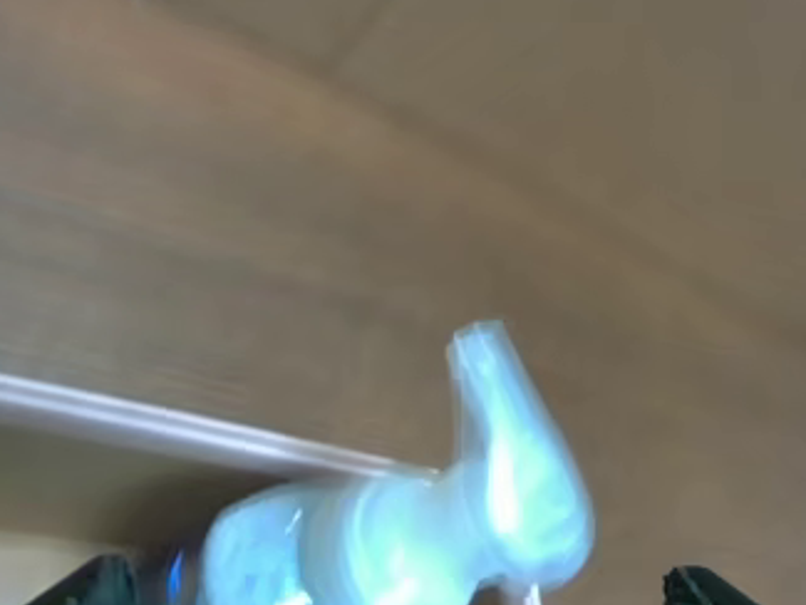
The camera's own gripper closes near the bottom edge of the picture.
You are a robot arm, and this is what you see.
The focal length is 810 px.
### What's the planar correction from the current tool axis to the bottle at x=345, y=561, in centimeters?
1.3 cm left, 6.1 cm down

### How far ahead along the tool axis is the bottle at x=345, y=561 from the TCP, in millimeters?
71 mm

